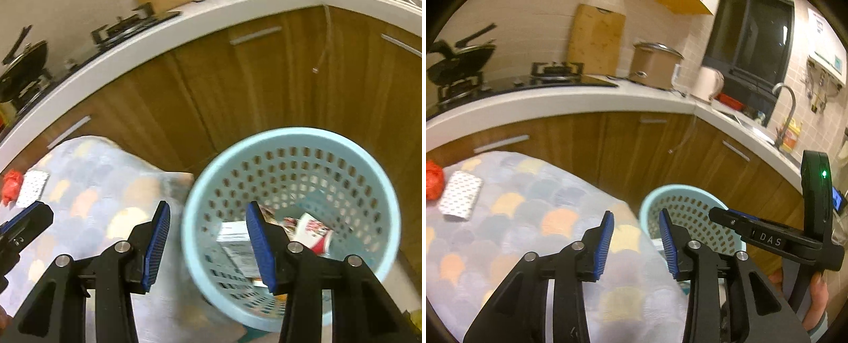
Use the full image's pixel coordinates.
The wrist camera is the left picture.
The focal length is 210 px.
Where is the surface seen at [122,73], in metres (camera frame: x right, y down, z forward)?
(-0.179, -0.197, 0.362)

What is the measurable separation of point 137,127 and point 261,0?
0.43 m

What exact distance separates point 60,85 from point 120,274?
46.4 centimetres

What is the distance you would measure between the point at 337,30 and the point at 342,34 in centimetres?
1.9

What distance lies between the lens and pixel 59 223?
246 millimetres

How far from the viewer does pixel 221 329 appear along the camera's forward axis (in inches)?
7.89

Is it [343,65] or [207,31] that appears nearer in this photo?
[207,31]

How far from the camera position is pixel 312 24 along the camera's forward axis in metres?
0.41

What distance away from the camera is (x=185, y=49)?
384 millimetres

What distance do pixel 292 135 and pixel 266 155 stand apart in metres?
0.05

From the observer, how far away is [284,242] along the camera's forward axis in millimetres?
83

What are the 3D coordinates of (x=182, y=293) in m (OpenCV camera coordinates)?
(-0.029, 0.126, 0.187)

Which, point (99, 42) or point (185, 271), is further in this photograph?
point (99, 42)

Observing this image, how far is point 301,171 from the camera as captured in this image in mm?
336

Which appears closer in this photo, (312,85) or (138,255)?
(138,255)

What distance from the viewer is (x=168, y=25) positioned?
332 mm

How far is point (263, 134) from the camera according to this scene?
30.4 centimetres
